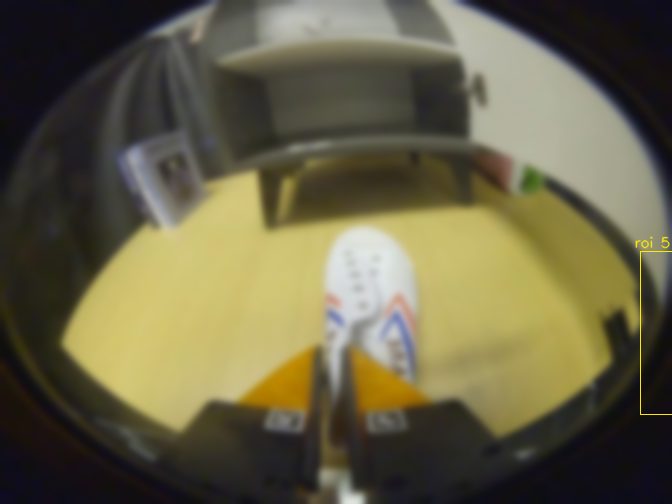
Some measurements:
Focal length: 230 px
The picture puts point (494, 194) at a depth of 371 millimetres.
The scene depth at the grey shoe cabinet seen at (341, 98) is 414 millimetres.
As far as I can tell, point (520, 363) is 132 millimetres from the camera.
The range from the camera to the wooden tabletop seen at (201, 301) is 253 millimetres.
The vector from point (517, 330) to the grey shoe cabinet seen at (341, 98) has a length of 580 millimetres.
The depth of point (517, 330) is 161 millimetres.
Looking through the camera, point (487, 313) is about 185 millimetres away.
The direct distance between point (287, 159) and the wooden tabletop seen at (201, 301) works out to 231 millimetres.
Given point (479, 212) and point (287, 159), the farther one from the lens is point (479, 212).
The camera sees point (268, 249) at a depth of 318 millimetres.
